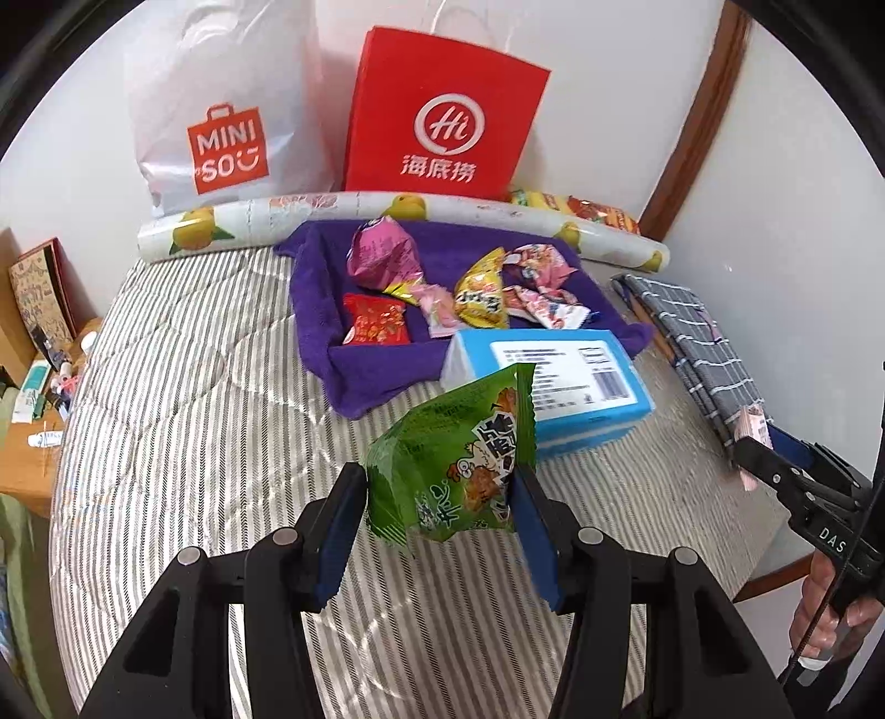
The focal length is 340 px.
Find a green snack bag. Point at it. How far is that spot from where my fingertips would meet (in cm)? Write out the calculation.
Where the fingertips would meet: pixel (436, 472), depth ≈ 13.1 cm
Green snack bag: pixel (437, 470), depth ≈ 11.0 cm
Ahead = object depth − fingertip depth = 11.0 − 13.1 = -2.1 cm
Right of the fingertips ≈ 0.0 cm
Down from the fingertips ≈ -0.6 cm
Total distance = √(ahead² + right² + down²) = √((-2.1)² + 0.0² + (-0.6)²) = 2.2 cm
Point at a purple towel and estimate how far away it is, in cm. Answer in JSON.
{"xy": [360, 375], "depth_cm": 23.7}
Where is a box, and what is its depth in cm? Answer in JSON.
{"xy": [588, 392], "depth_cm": 22.6}
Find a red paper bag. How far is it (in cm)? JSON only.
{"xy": [441, 110], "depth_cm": 30.4}
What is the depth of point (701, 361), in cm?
34.4
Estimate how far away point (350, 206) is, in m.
0.33
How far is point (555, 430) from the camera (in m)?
0.21
